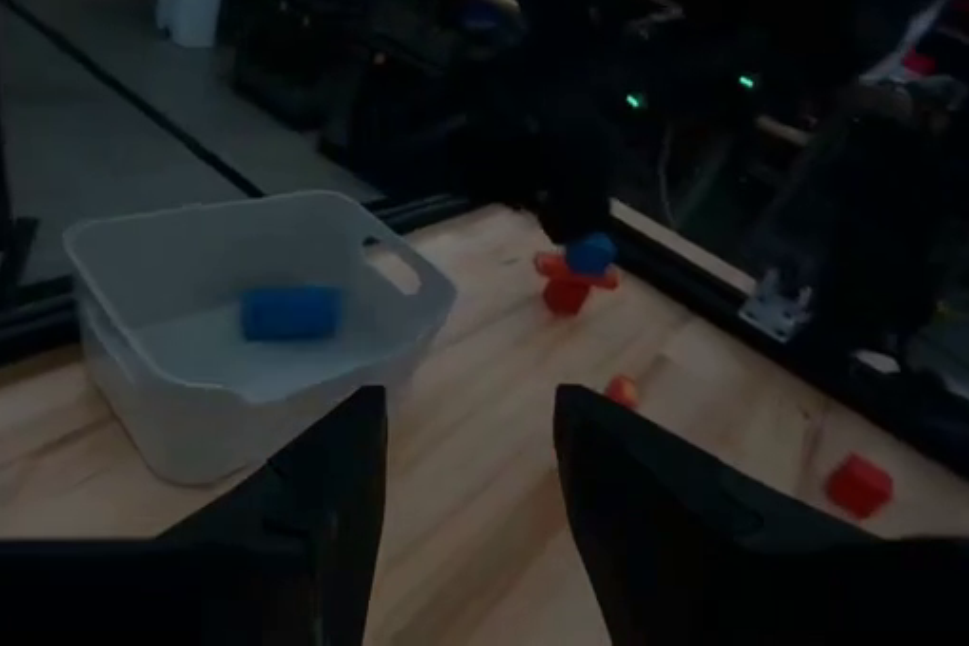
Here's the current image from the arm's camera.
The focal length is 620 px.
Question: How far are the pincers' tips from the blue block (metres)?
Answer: 0.320m.

